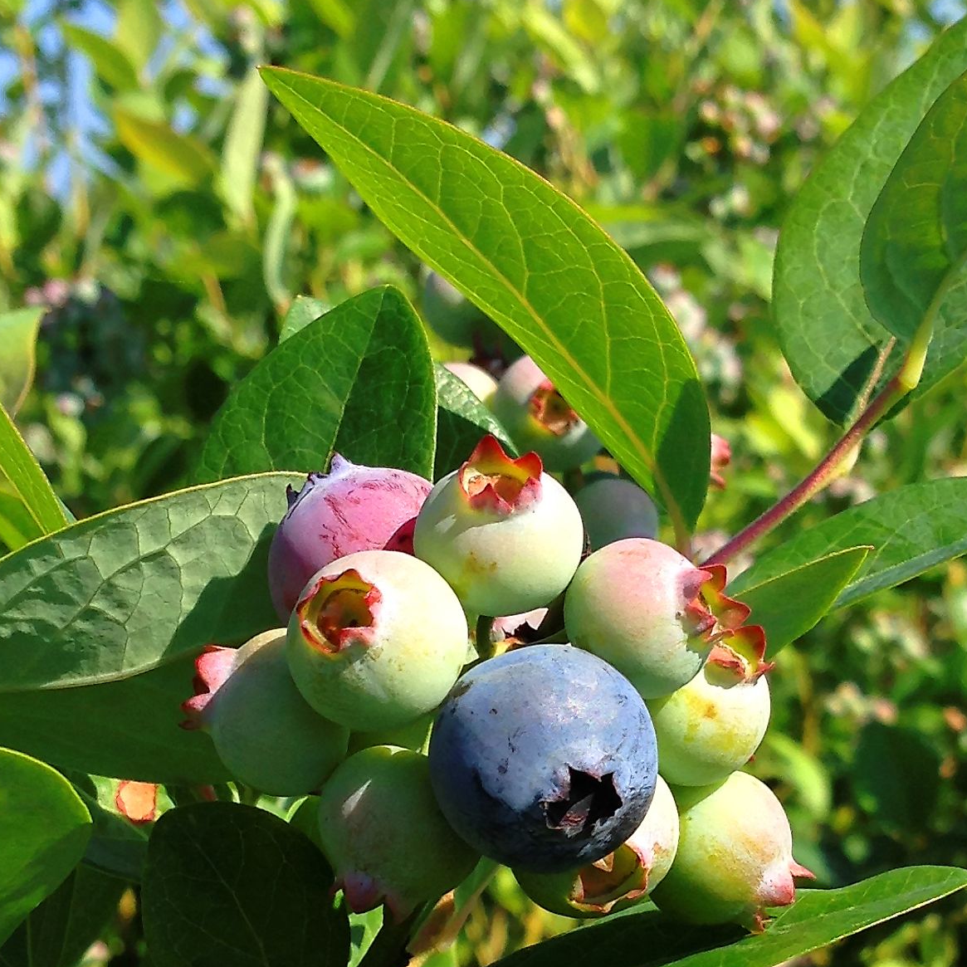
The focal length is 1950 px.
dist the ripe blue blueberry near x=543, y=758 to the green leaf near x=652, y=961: 2.9 cm
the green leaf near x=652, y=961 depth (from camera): 14.8 cm
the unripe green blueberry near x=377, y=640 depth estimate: 13.1 cm
